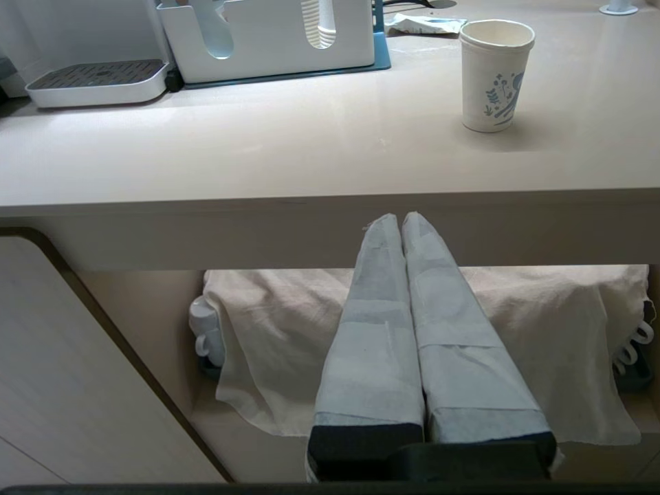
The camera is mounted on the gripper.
Prompt: Say the depth of pixel column 227, row 291. No need to be exact. Spell it out.
Response: Seven hundred seventy-seven millimetres

Prompt: what is distance of the cup @ column 494, row 74 to the camera
No need to be exact. Spell it out.
Response: Four hundred nineteen millimetres

Prompt: how far away is pixel column 577, row 115 from the camera in this shot
No need to be exact. Spell it out.
Response: Four hundred seventy-two millimetres

Prompt: Give the depth of pixel column 477, row 229 relative to the camera. No need to be exact. Spell it out.
Response: Four hundred twenty-three millimetres

Prompt: Guess how far the bench @ column 196, row 151 is from the lens. No need to be exact. Spell it out.
Response: Five hundred thirteen millimetres

Prompt: depth from camera for pixel column 637, row 449
No need to be exact. Spell it out.
Response: Seven hundred twenty-one millimetres

Prompt: Determine the distance from the cup @ column 494, row 74 to the bench @ column 196, row 151. No need to be exact. Spell it out.
Response: Three hundred twenty-five millimetres

Prompt: Let me know the depth of pixel column 153, row 360. No need to be exact. Spell it out.
Response: Seven hundred five millimetres

